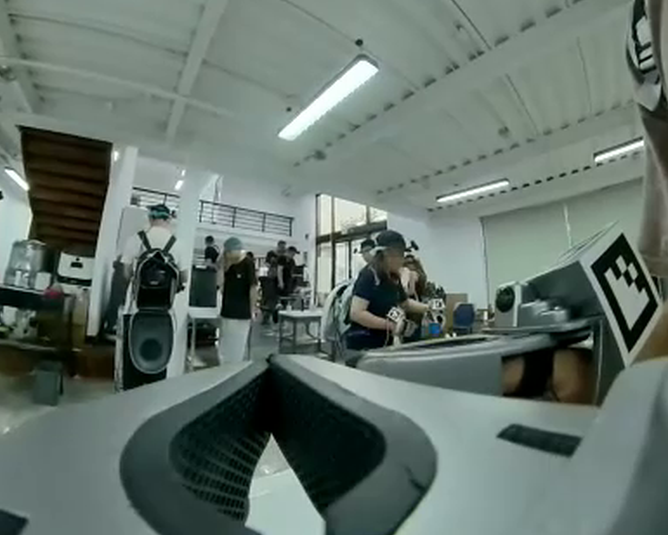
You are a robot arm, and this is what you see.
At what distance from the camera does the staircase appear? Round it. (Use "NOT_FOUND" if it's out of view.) 2.3 metres.
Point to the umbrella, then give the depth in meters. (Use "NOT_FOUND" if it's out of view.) NOT_FOUND
